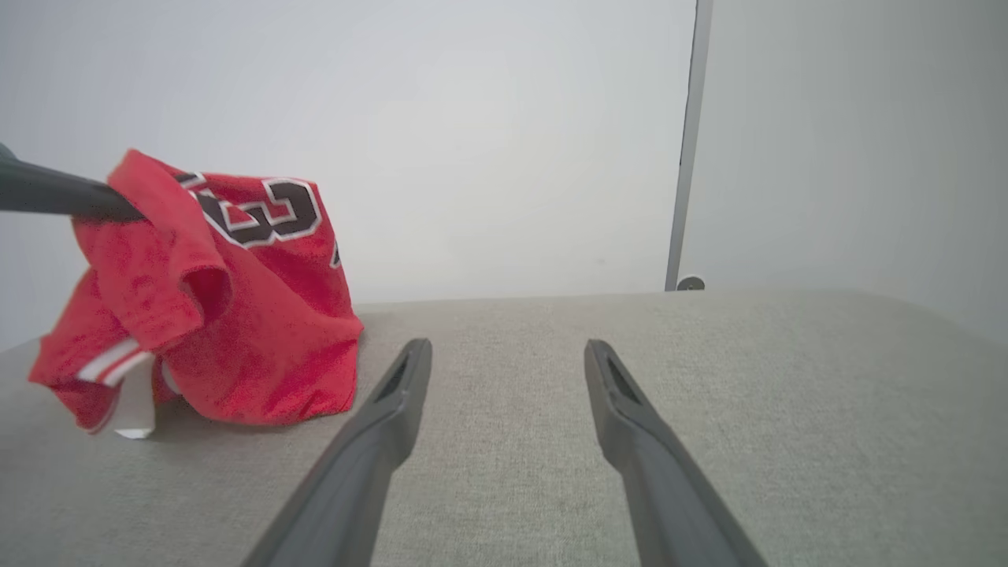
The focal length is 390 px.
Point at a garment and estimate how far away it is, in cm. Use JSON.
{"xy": [194, 290], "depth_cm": 19.0}
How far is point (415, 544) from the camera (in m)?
0.19
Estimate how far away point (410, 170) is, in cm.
59.3
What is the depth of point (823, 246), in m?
0.60
